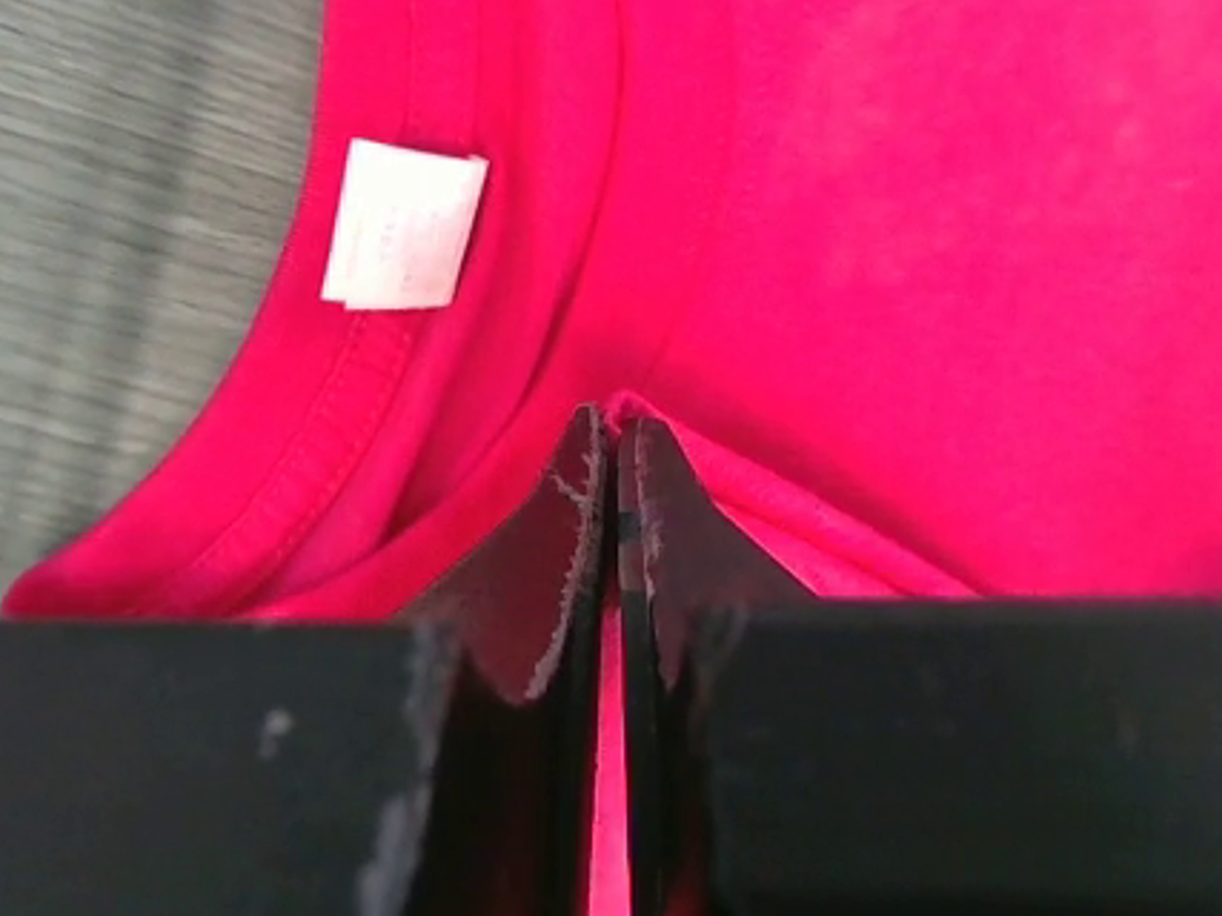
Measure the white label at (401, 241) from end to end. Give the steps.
Real size ≈ 2.5 cm
Opposite edges: (389, 306), (419, 151)
Size in pixels = sqrt((419 - 389)^2 + (306 - 151)^2) = 158 px
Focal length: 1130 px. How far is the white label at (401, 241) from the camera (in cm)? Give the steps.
Distance = focal length * real size / size in pixels = 1130 * 2.5 / 158 = 17.9 cm
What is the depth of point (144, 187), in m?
0.187
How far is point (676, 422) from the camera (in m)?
0.206
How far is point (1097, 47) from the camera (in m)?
0.217
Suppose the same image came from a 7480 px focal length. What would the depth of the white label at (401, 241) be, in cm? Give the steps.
Distance = focal length * real size / size in pixels = 7480 * 2.5 / 158 = 118.4 cm
